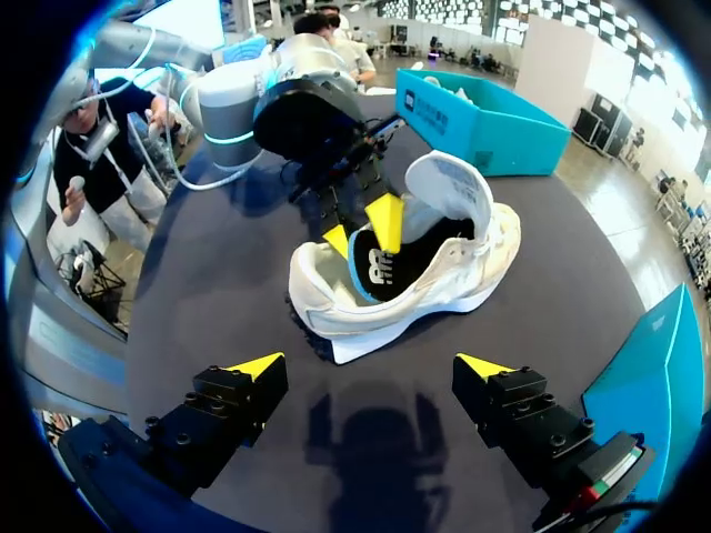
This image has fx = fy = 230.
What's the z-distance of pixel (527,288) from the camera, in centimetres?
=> 26.4
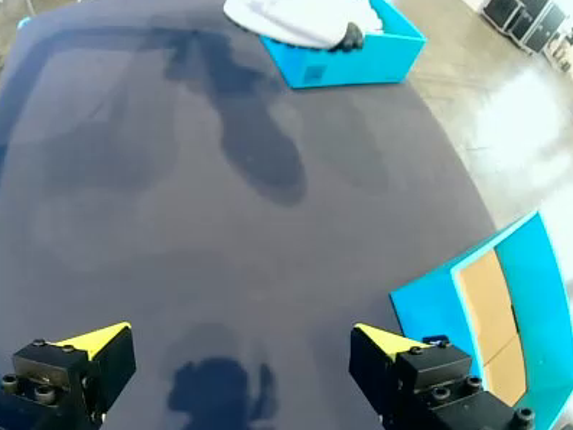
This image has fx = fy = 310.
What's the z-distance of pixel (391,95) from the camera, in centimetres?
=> 62.4
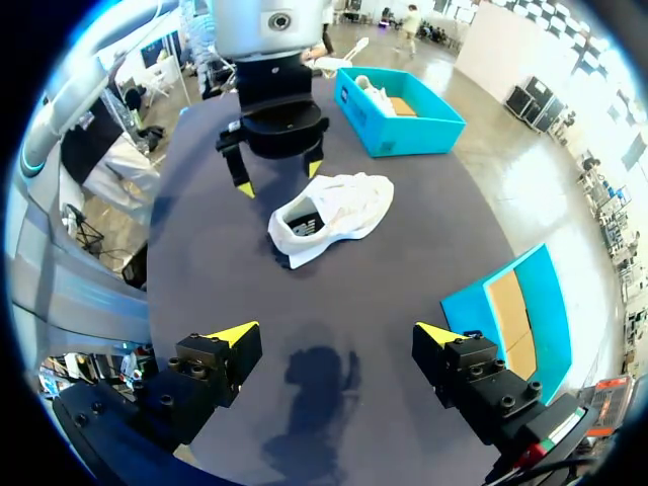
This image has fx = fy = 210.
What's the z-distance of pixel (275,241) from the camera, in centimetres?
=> 34.1
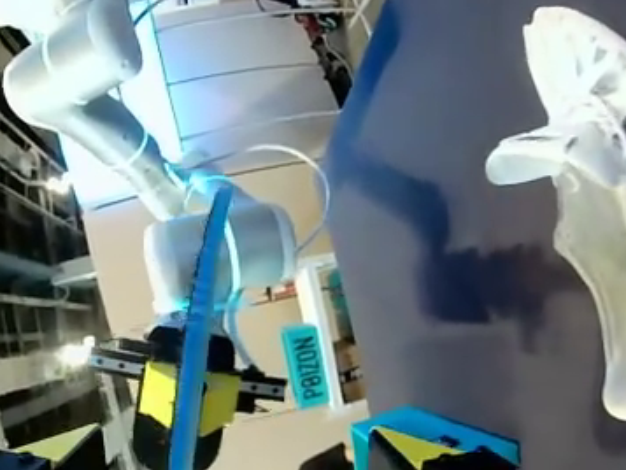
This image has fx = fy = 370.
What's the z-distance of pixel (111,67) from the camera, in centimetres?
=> 36.8
